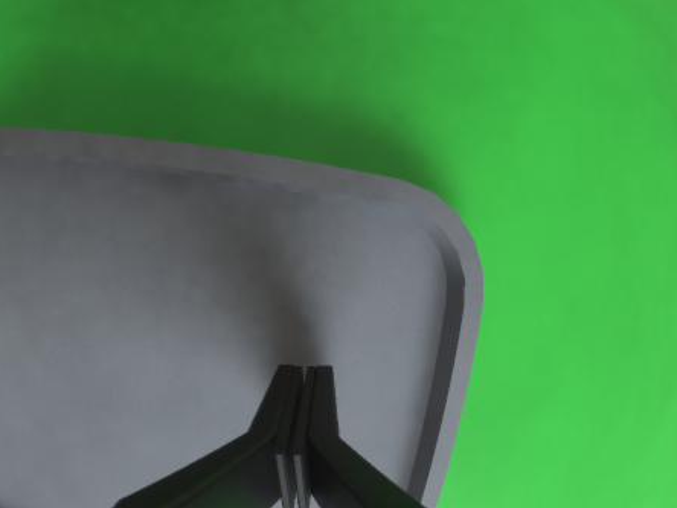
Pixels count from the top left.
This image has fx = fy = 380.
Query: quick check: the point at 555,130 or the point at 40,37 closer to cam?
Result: the point at 40,37
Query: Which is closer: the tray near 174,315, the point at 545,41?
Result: the tray near 174,315
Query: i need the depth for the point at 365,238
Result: 3.8 inches
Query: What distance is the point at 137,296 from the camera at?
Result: 3.3 inches
